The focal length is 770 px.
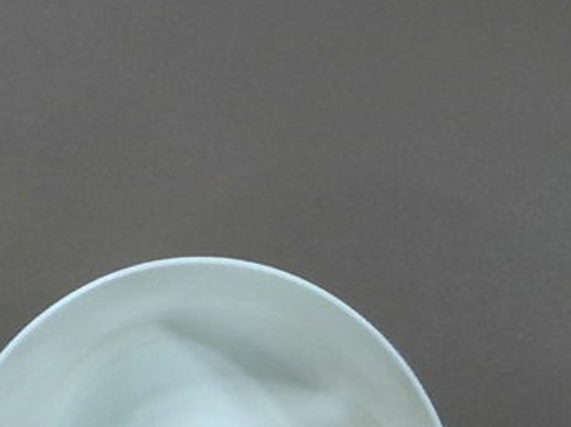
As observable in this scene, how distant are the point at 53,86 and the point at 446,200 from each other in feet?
0.42

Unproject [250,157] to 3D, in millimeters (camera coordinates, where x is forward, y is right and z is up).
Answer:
(240, -11, 18)

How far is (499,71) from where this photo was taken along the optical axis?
0.26m

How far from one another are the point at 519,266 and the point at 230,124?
99 millimetres

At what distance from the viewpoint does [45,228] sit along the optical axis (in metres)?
0.23

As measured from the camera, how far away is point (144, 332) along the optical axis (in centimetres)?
22.0

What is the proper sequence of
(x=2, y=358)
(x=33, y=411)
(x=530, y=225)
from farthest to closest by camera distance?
(x=530, y=225)
(x=33, y=411)
(x=2, y=358)

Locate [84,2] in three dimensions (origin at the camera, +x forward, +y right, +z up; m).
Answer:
(0.241, -0.065, 0.069)

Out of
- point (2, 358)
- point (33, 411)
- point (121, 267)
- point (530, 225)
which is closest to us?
point (2, 358)

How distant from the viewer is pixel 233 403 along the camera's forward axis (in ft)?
0.74

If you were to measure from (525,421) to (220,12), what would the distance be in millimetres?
157

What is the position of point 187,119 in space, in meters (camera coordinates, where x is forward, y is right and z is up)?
(0.240, -0.031, 0.030)

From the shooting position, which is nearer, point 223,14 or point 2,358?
point 2,358

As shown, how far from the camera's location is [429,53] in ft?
0.84

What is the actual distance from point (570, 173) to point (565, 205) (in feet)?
0.03

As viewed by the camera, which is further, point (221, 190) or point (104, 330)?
point (221, 190)

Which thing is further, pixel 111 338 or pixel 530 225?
pixel 530 225

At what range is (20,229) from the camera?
22.6cm

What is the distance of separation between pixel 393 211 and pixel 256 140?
48 mm

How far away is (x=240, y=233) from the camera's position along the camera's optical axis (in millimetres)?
236

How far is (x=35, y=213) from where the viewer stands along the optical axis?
227mm

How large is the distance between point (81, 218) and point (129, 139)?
29 mm

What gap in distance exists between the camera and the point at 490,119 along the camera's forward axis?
25.4 centimetres
